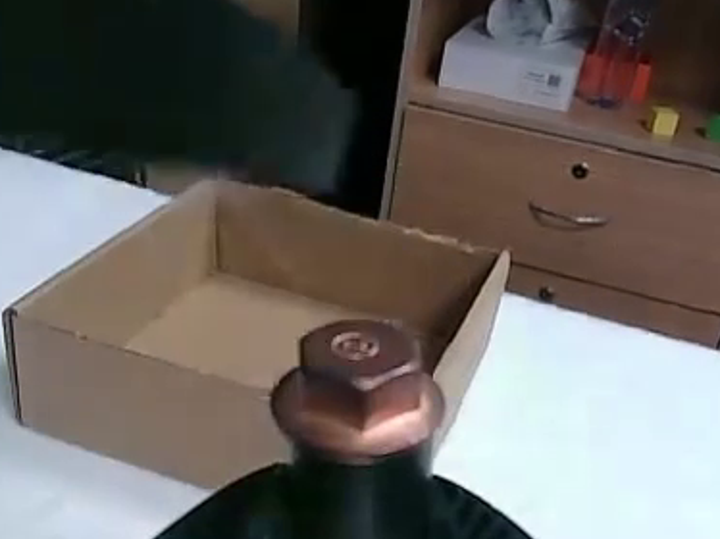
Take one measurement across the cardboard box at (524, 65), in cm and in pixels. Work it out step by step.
True span ≈ 18.4 cm
Opposite edges: (446, 49), (576, 76)
Apparent span = √((576 - 446)² + (76 - 49)²) = 133 px
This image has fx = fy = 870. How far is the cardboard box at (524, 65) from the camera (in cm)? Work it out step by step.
Depth = focal length × true span / apparent span = 870 × 18.4 / 133 = 120.4 cm
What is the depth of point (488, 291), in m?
0.365
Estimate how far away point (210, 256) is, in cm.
44.4
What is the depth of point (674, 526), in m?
0.334
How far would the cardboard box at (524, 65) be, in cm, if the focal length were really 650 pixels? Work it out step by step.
Depth = focal length × true span / apparent span = 650 × 18.4 / 133 = 89.9 cm
